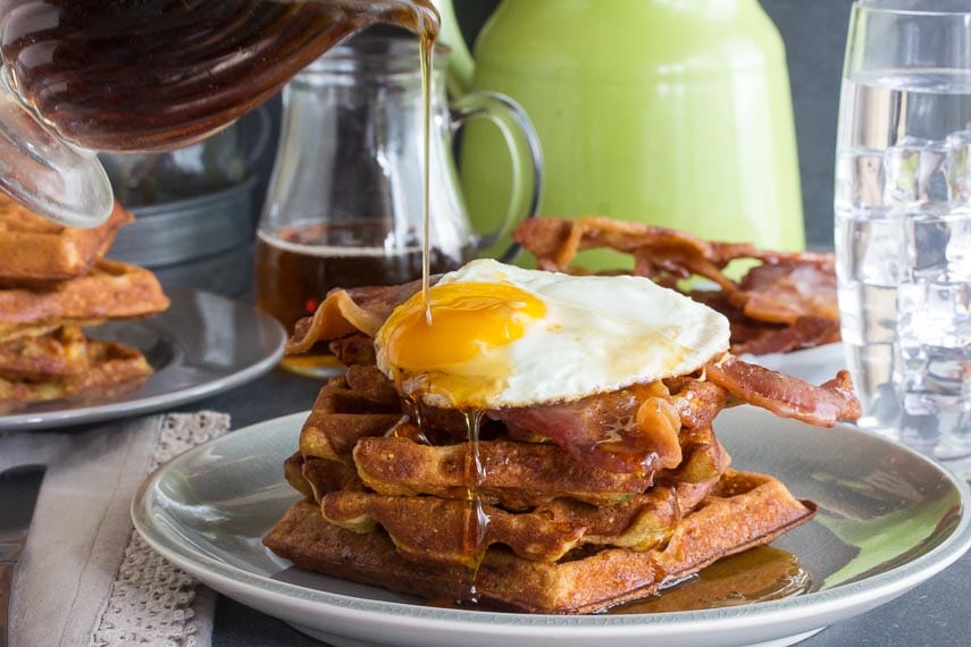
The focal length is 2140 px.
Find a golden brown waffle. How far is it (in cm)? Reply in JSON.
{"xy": [519, 502], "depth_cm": 57.0}
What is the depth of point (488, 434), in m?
0.58
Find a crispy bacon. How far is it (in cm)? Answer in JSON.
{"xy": [677, 257], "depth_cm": 83.7}
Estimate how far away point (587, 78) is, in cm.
92.0
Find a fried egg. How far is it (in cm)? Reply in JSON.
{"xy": [542, 338], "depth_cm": 57.3}
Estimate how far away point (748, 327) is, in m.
0.82
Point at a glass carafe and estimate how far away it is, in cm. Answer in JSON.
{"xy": [374, 178], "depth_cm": 84.5}
